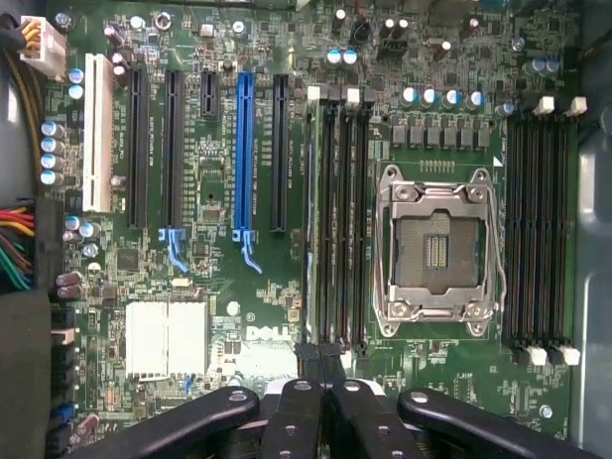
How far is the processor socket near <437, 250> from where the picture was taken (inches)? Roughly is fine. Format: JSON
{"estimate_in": 9}

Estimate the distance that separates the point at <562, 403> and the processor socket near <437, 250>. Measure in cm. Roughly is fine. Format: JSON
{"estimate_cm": 13}

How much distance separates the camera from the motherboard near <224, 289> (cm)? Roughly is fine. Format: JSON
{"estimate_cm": 23}

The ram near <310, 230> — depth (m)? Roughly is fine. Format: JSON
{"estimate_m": 0.23}

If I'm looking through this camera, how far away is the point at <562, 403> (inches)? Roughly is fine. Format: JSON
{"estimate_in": 10}

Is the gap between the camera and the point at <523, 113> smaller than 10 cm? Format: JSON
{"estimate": false}

